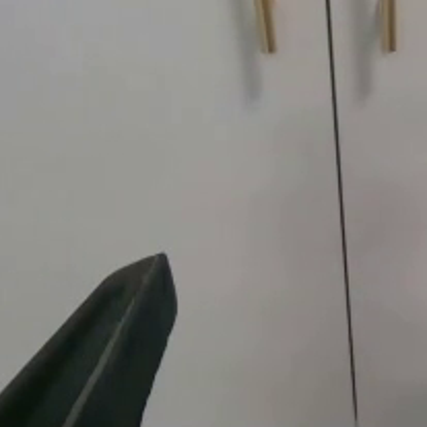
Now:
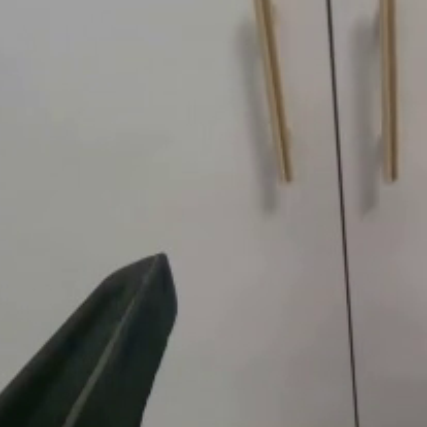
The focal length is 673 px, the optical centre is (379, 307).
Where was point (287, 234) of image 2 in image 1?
[273, 128]
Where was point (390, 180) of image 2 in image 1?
[388, 52]
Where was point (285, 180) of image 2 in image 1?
[268, 51]
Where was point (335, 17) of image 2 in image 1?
out of view
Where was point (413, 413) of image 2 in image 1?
[414, 351]
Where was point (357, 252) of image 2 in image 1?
[352, 152]
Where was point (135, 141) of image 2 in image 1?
[97, 7]
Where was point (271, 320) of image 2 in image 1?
[256, 236]
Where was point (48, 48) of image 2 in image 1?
out of view
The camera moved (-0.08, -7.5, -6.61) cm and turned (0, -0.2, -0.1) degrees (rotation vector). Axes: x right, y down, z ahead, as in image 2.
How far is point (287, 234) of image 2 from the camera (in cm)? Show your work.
Same point in image 1: (273, 128)
Lens distortion: small
Corrected for the turn = (273, 128) rotated by (0, 0.2, 0.1) degrees = (276, 128)
Shift in y = 128 - 234 = -106 px
Pixels from centre = 128 - 307 = -179 px
Depth = (focal length * move down - pixels from centre * move ahead) / shift = (673 * (-7.5) - (-179) * (-6.61)) / (-106) = (-5047.5 - 1183.19) / (-106) = -6230.69 / (-106) = 58.8 cm
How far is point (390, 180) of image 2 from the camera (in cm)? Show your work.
Same point in image 1: (388, 52)
Lens distortion: small
Corrected for the turn = (388, 52) rotated by (0, 0.2, 0.1) degrees = (391, 52)
Shift in y = 52 - 180 = -128 px
Pixels from centre = 52 - 307 = -255 px
Depth = (focal length * move down - pixels from centre * move ahead) / shift = (673 * (-7.5) - (-255) * (-6.61)) / (-128) = (-5047.5 - 1685.55) / (-128) = -6733.05 / (-128) = 52.6 cm
